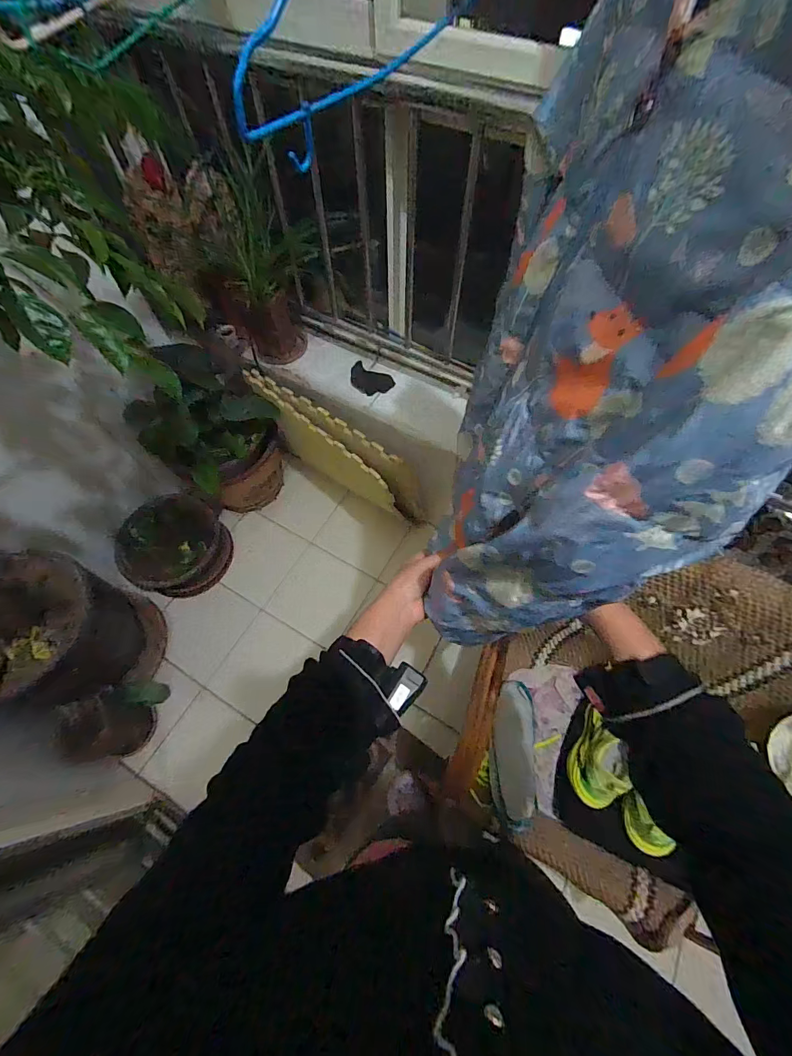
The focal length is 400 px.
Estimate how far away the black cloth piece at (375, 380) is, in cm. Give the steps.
Edges: (351, 367), (393, 388)
Real span parallel to the image plane ≈ 15.0 cm
Apparent span = √((393 − 351)² + (388 − 367)²) = 47 px
Depth = focal length × real span / apparent span = 400 × 15.0 / 47 = 127.7 cm
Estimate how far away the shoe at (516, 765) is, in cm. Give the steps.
Edges: (510, 681), (515, 831)
Real span parallel to the image plane ≈ 32.8 cm
Apparent span = √((515 − 510)² + (831 − 681)²) = 150 px
Depth = focal length × real span / apparent span = 400 × 32.8 / 150 = 87.5 cm
